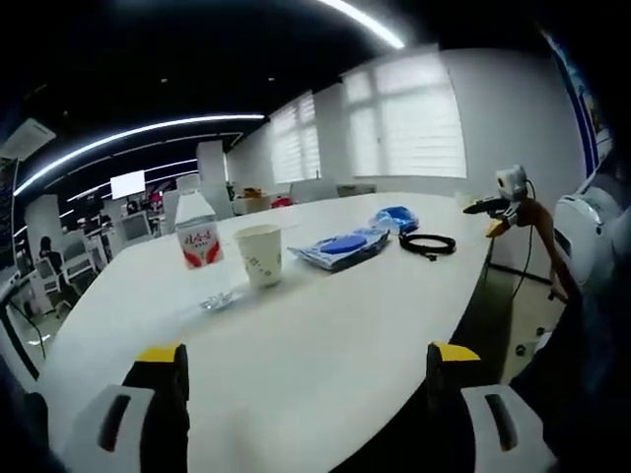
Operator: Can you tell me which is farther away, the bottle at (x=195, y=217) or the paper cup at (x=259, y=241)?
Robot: paper cup
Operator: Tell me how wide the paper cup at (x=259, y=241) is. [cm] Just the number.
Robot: 5.4
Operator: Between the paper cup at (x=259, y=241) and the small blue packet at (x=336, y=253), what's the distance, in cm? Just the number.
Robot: 15.5
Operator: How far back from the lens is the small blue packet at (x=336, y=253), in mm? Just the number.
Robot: 377
